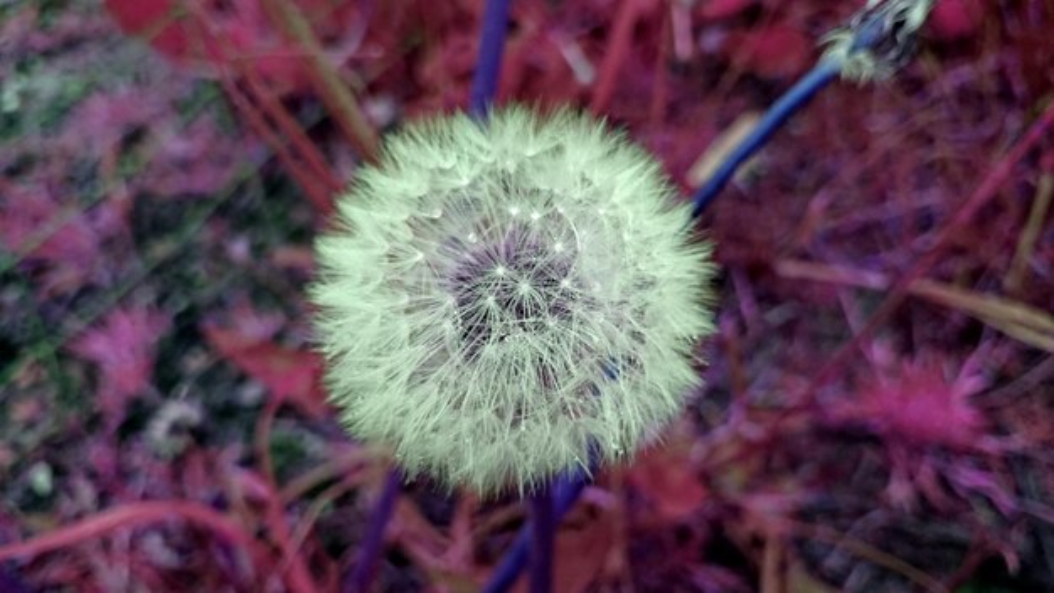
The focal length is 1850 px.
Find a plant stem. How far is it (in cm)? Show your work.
Location: (765, 130)
Endpoints: (692, 216), (832, 61)
Size in the image = √((832 − 692)² + (216 − 61)²) = 209 px
Real size ≈ 2.6 cm
Distance = focal length × real size ÷ size in the image = 1850 × 2.6 ÷ 209 = 23.0 cm
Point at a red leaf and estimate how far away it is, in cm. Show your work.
Location: (273, 366)
Endpoints: (206, 325), (324, 398)
Size in the image = √((324 − 206)² + (398 − 325)²) = 139 px
Real size ≈ 2.1 cm
Distance = focal length × real size ÷ size in the image = 1850 × 2.1 ÷ 139 = 27.9 cm
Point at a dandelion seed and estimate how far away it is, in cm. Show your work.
Location: (511, 300)
Endpoints: (325, 354), (706, 243)
Size in the image = √((706 − 325)² + (354 − 243)²) = 397 px
Real size ≈ 4.7 cm
Distance = focal length × real size ÷ size in the image = 1850 × 4.7 ÷ 397 = 21.9 cm
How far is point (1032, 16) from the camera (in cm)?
29.3
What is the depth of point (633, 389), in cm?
21.8
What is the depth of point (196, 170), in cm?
31.3
